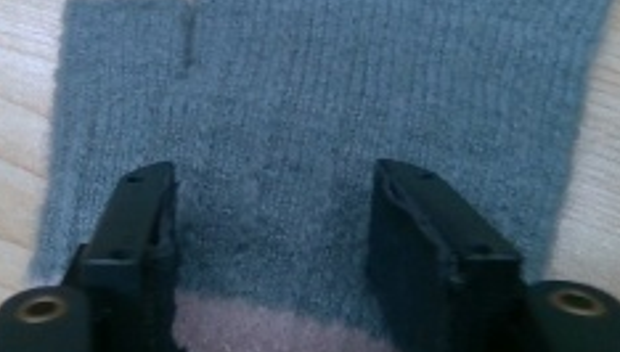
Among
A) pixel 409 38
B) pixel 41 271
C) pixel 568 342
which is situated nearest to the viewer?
pixel 568 342

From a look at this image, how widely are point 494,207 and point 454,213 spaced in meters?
0.05

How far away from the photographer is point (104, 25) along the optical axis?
134mm

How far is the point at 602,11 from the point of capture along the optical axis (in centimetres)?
14.9

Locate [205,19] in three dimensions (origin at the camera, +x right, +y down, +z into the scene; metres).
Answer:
(-0.025, -0.038, 0.136)

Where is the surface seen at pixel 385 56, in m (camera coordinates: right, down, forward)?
(0.017, -0.028, 0.137)

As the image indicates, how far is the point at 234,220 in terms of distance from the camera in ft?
0.40

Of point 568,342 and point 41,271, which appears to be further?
point 41,271

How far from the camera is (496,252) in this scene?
74mm

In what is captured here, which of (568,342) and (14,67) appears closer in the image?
(568,342)

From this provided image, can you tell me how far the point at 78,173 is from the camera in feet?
0.40

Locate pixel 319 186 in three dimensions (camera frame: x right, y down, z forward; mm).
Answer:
(1, 2, 113)

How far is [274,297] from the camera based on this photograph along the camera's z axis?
0.12m

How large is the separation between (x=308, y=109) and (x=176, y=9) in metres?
0.05

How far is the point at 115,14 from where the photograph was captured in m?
0.14

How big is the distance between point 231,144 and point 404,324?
0.06m

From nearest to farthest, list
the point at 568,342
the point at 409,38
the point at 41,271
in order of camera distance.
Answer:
1. the point at 568,342
2. the point at 41,271
3. the point at 409,38

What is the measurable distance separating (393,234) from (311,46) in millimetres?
60

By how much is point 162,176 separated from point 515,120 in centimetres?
8.3

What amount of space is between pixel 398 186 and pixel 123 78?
0.238ft

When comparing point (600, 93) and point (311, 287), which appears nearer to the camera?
point (311, 287)

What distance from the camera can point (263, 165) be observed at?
0.410 feet

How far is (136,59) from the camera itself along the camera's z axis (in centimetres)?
13.1
